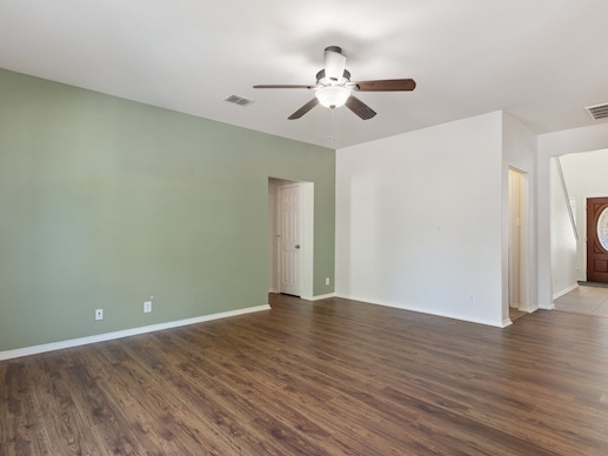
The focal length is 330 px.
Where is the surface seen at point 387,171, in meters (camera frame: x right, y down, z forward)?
(1.41, -0.96, 5.63)

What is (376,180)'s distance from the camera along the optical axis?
228 inches

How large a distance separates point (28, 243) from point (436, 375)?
413 centimetres

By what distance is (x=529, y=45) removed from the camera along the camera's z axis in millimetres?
2749

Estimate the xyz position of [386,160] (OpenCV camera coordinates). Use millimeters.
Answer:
(1396, -1145, 5643)

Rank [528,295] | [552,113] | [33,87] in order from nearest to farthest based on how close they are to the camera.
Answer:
[33,87] < [552,113] < [528,295]

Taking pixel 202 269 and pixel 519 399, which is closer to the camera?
pixel 519 399

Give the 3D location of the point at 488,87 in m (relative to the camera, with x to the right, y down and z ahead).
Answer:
(2.00, -1.52, 3.57)

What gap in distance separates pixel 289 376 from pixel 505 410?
5.36ft

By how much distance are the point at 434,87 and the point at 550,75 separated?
1.09m

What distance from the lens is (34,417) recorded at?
230 cm

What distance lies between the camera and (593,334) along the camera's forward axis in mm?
3999

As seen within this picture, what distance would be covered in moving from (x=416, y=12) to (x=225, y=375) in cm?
324

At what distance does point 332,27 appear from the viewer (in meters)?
2.56

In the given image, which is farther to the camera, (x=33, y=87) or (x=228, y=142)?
(x=228, y=142)

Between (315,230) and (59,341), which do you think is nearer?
(59,341)

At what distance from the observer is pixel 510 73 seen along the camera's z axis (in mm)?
3251

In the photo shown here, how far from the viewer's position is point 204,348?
3.60 meters

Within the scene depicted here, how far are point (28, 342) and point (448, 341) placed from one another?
4434mm

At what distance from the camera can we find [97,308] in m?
3.83

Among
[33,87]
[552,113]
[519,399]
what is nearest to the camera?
[519,399]

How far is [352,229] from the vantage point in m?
6.17

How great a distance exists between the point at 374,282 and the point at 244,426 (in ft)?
13.0
